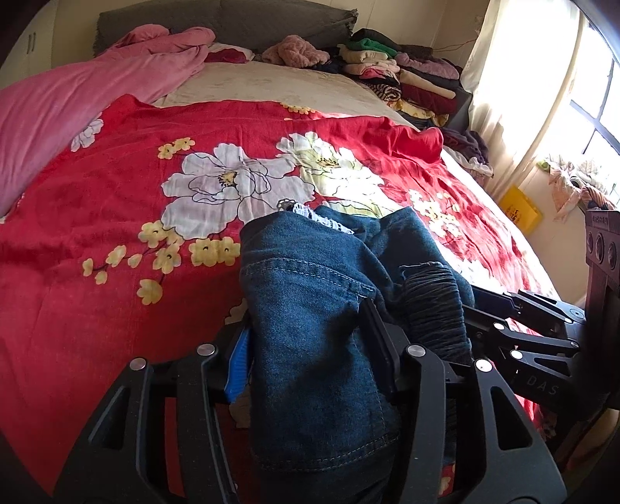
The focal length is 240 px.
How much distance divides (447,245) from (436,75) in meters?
1.789

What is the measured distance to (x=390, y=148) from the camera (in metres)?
0.430

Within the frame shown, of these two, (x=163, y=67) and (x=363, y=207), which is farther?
(x=163, y=67)

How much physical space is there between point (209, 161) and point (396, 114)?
886 millimetres

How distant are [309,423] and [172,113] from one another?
48.8cm

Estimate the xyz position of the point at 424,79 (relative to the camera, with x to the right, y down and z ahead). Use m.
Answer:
(0.819, -1.195, 1.243)

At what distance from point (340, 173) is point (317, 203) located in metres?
0.088

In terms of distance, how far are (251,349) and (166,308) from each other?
9.3 cm

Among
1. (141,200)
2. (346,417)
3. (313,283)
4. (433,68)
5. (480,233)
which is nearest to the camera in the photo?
(346,417)

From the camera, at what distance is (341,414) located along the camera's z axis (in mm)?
89

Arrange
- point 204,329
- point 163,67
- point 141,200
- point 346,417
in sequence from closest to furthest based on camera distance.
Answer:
1. point 346,417
2. point 204,329
3. point 141,200
4. point 163,67

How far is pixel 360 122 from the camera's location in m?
0.393

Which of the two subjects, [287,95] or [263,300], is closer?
[263,300]

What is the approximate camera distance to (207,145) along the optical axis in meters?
0.258

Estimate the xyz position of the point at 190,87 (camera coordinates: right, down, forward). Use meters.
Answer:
(-0.394, -0.531, 0.586)

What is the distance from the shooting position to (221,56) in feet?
3.464

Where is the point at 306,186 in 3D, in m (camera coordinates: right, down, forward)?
(-0.003, -0.069, 0.265)

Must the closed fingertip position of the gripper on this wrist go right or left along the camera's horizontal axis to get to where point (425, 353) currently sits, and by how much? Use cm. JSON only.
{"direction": "right", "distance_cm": 4.1}

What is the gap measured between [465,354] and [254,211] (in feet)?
0.671

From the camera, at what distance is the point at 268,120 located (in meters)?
0.341

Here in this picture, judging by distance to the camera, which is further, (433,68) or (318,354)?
(433,68)

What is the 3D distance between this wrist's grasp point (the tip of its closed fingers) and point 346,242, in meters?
0.048

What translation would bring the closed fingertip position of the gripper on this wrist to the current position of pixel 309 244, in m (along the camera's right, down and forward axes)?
(0.000, -0.037, 0.002)

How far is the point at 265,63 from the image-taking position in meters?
1.161

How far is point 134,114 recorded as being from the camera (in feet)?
1.105

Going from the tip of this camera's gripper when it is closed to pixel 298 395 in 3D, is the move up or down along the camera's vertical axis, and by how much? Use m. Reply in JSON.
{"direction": "down", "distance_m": 0.029}

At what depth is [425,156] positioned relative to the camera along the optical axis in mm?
455
